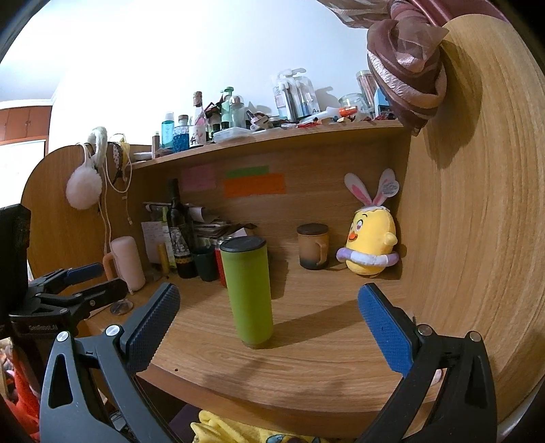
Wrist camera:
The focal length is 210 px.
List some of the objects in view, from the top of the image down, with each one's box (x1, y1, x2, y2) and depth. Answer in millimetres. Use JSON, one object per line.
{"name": "clear glass jar", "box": [339, 93, 372, 121], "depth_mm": 421}
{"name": "blue bottle", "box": [161, 112, 174, 149], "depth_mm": 573}
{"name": "yellow plush toy", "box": [337, 169, 399, 276], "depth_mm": 445}
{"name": "orange paper", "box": [223, 173, 286, 198], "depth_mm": 643}
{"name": "dark glass bottle", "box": [167, 179, 197, 278], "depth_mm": 553}
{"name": "brown mug", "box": [297, 223, 329, 270], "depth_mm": 547}
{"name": "green tumbler", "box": [220, 236, 273, 348], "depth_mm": 261}
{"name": "pink mug", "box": [103, 236, 145, 293], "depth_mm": 469}
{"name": "black cup", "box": [192, 247, 219, 281], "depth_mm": 534}

